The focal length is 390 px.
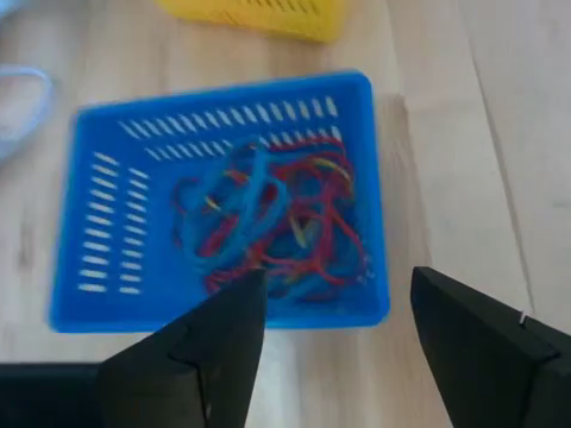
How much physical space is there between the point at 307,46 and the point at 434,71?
3.30 inches

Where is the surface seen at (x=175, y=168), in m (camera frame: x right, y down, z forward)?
(-0.069, -0.029, 0.248)

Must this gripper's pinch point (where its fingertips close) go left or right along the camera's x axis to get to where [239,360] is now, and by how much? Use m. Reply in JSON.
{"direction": "left", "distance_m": 0.026}

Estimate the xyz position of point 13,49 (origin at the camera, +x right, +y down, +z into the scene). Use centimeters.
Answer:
(-21.5, -13.1, 31.7)

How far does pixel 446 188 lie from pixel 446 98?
0.06 metres

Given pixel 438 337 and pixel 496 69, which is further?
pixel 496 69

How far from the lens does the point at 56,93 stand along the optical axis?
295mm

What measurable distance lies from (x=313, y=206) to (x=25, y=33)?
283 millimetres

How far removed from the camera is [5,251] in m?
0.27

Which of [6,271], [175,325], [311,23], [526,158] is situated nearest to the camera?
[175,325]

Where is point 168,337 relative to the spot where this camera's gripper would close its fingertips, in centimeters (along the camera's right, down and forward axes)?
(-3.7, 0.1, -4.2)

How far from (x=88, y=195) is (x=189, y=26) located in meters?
0.15

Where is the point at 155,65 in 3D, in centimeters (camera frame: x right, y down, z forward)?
(-9.2, -10.6, 28.0)

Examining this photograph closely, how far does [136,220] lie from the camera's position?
0.768 feet

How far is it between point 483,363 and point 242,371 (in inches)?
1.87

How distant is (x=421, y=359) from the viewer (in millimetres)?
191

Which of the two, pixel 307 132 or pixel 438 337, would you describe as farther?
pixel 307 132

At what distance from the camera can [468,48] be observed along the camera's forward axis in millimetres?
228

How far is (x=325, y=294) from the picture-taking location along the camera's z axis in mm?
204

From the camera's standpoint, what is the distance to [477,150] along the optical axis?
0.692 ft

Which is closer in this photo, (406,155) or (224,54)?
(406,155)

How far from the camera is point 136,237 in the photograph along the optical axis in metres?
0.23

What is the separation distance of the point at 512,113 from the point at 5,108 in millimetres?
352

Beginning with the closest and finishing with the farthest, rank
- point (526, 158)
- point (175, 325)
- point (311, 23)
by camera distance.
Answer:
point (175, 325) < point (526, 158) < point (311, 23)

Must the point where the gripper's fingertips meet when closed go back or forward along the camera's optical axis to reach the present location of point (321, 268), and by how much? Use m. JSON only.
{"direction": "forward", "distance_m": 0.088}

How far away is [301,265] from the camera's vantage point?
203 millimetres

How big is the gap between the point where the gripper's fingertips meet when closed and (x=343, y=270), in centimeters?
9.6
